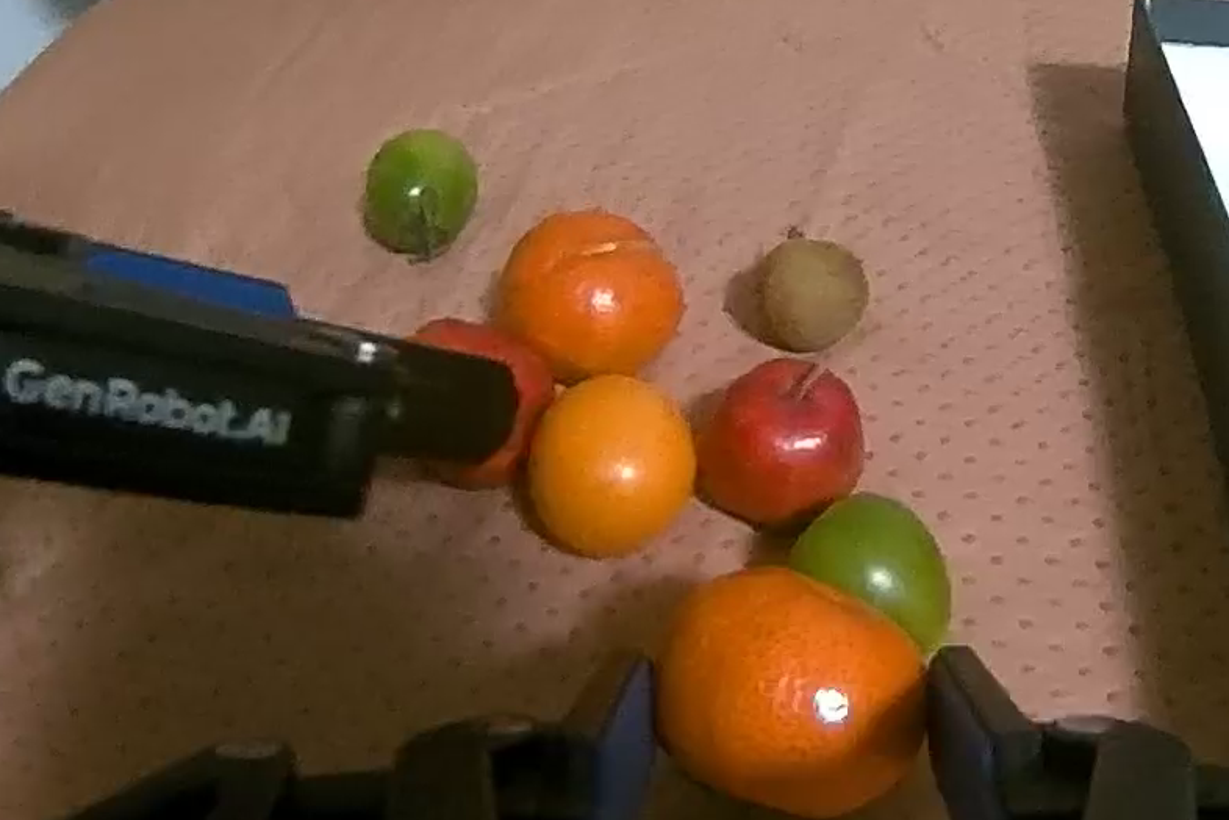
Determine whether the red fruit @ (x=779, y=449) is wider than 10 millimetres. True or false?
True.

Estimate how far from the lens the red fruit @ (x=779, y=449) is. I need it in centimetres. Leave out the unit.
20.8

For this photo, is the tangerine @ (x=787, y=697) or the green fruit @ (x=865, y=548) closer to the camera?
tangerine

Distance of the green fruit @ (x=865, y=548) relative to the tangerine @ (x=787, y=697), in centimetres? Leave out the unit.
6.2

